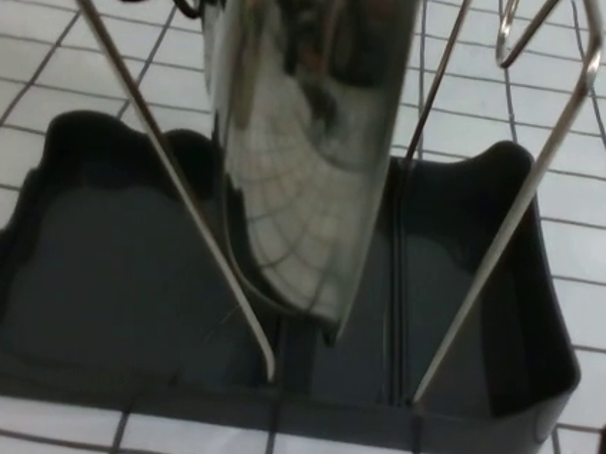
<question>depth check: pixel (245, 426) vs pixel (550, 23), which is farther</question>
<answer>pixel (550, 23)</answer>
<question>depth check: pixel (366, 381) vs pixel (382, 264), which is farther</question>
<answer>pixel (382, 264)</answer>
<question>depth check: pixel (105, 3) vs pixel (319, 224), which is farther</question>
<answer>pixel (105, 3)</answer>
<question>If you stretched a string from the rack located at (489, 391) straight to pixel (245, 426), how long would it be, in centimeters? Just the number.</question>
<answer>9.5</answer>
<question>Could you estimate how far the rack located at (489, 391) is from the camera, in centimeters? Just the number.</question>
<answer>32.7</answer>
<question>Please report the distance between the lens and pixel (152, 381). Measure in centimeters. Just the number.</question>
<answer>29.7</answer>
